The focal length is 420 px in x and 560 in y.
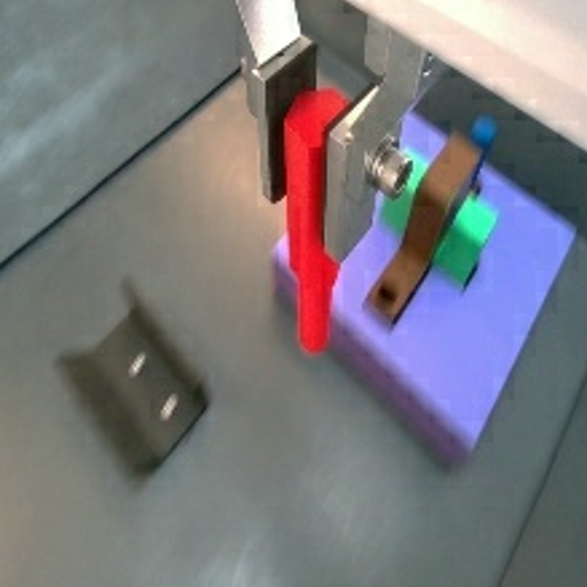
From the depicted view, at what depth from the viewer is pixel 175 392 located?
412 millimetres

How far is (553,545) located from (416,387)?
0.15m

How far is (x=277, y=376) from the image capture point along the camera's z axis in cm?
42.9

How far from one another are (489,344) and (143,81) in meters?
0.48

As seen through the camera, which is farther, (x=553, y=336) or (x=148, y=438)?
(x=553, y=336)

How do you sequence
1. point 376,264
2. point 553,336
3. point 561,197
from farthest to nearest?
point 561,197
point 553,336
point 376,264

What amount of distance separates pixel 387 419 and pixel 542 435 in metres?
0.15

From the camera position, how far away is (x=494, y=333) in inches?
15.42

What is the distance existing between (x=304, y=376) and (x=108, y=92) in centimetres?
36.8

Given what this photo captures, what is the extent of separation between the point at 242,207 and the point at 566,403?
0.39m

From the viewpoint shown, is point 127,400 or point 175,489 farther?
point 127,400

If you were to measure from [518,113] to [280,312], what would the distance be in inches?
13.01

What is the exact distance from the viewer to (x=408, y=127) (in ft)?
1.65

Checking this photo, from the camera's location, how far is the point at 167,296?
1.528ft

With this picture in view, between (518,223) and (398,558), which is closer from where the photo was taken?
(398,558)

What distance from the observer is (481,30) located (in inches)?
2.68

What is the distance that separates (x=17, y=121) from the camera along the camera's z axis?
1.569 ft

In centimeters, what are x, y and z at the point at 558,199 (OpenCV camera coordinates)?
(32.1, -8.5, 50.1)

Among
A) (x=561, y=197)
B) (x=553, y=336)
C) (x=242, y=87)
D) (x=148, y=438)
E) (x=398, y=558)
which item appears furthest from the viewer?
(x=242, y=87)

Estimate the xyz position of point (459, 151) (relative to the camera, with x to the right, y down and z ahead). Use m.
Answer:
(0.150, -0.096, 0.377)

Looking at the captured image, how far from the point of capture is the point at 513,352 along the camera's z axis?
38.4 cm

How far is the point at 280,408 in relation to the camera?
41.6cm

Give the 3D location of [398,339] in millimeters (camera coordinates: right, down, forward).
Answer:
(97, 32, 388)
